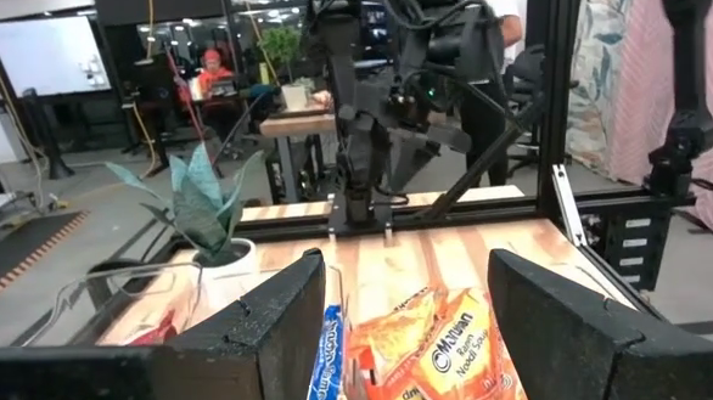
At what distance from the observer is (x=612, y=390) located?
0.192 ft

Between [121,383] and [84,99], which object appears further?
[84,99]

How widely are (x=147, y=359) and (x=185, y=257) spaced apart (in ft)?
2.60

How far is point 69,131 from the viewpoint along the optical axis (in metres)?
4.79

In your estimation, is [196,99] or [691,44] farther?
[196,99]

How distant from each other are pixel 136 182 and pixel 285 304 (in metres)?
0.55

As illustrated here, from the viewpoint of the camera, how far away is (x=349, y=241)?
2.506 ft

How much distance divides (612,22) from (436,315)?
379.9 cm

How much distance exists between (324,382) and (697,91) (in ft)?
2.56

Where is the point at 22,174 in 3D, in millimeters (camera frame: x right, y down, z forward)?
(-3677, -282, 4430)

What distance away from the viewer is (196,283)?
23.26 inches

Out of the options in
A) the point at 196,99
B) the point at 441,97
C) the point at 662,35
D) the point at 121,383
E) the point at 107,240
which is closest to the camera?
the point at 121,383

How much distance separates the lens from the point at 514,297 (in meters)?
0.09

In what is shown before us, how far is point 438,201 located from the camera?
774mm

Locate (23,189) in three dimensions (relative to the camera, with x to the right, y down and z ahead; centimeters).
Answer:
(-336.2, -11.1, 406.5)

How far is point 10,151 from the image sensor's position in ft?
14.63

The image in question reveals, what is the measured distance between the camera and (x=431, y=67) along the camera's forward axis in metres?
0.45

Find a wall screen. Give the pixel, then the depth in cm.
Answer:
(45,50), 443.2 cm
